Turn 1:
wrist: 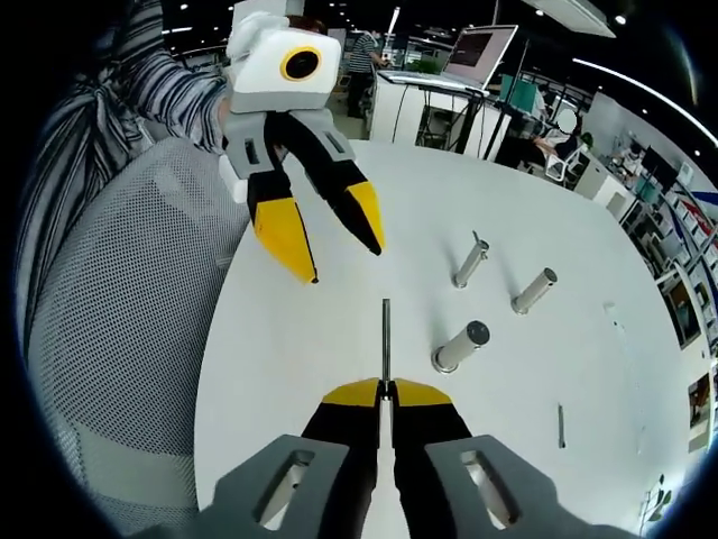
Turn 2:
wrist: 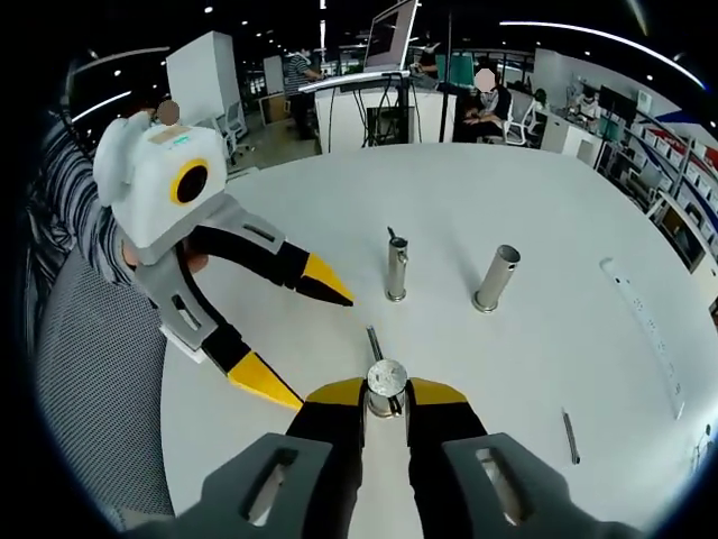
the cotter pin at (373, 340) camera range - 18.4 centimetres
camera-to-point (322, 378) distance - 16.7 centimetres
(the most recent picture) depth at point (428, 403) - 7.8 centimetres
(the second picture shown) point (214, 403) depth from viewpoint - 14.5 centimetres
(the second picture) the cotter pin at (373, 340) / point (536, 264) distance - 21.0 centimetres
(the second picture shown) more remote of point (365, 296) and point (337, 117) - Point (337, 117)
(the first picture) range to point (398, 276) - 25.3 centimetres
